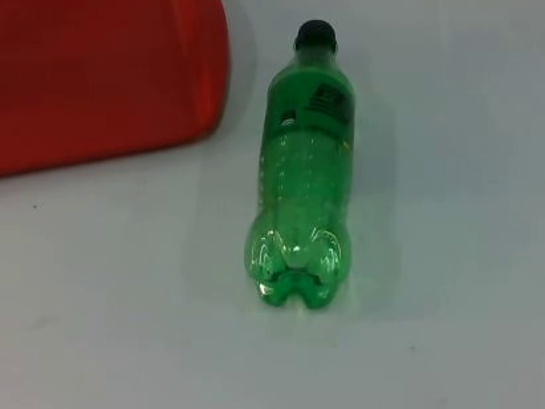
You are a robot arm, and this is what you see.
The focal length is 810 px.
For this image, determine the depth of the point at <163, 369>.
~460mm
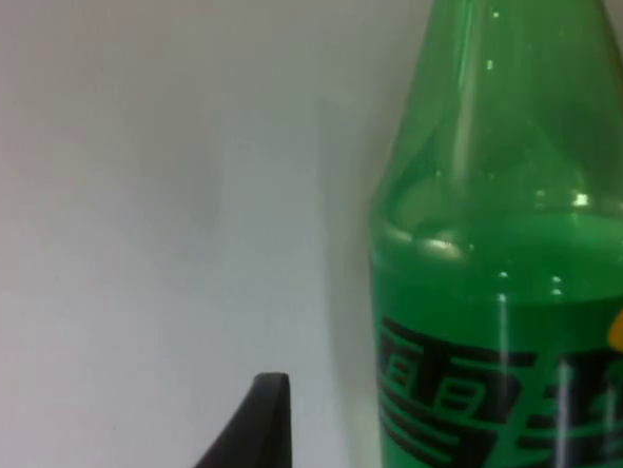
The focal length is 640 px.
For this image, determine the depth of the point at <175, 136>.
~157mm
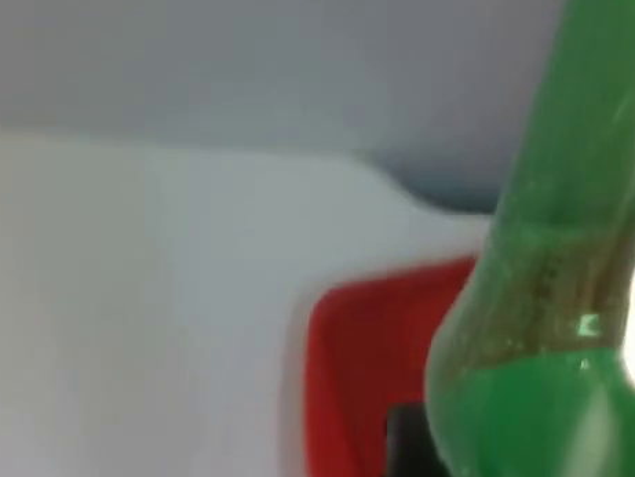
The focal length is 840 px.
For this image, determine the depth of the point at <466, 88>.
~393mm
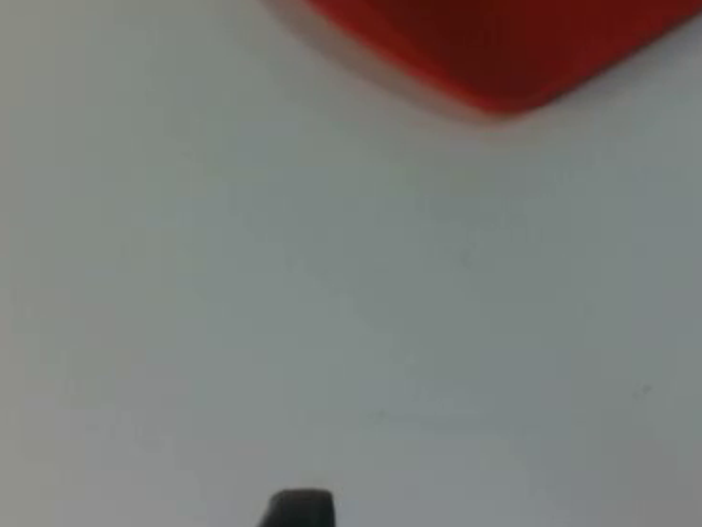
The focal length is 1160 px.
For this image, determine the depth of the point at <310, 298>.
~498mm
